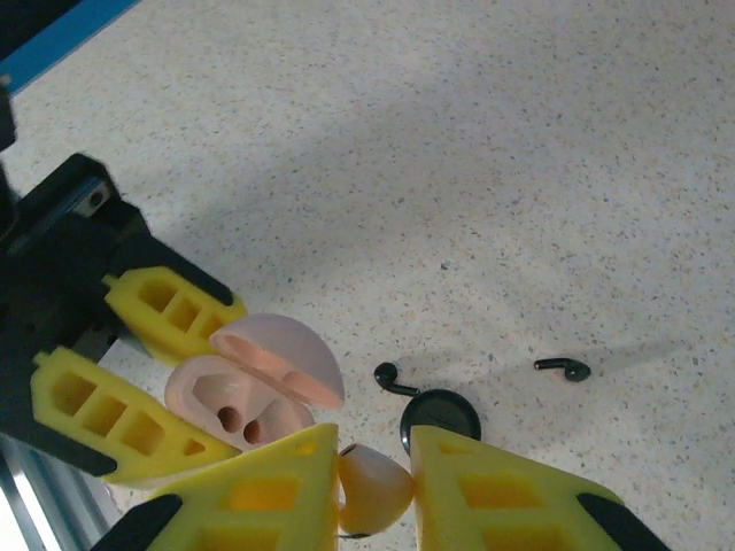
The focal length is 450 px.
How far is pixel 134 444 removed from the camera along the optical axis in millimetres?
131

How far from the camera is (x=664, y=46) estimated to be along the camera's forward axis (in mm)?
359

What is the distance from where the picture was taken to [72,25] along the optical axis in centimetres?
51.6

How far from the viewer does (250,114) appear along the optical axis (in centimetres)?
40.7

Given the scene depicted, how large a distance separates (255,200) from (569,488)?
0.35m

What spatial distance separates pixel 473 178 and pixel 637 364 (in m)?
0.17

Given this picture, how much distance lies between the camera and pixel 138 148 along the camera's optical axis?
1.361ft

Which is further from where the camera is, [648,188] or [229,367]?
[648,188]

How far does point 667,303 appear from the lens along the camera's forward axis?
291 mm

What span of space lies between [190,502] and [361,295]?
10.54 inches

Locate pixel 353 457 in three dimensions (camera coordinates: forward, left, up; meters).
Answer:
(0.085, 0.003, -0.034)

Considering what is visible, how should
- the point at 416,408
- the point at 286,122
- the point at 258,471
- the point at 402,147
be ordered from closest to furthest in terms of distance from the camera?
the point at 258,471
the point at 416,408
the point at 402,147
the point at 286,122

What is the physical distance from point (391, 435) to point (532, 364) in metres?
0.10

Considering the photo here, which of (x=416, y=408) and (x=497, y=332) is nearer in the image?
(x=416, y=408)

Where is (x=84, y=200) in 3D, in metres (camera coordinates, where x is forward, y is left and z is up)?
(0.154, 0.098, 0.028)

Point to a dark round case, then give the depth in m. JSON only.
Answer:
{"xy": [442, 416], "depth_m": 0.272}

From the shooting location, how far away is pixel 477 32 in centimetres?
39.6

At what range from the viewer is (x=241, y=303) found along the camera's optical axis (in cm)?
15.7
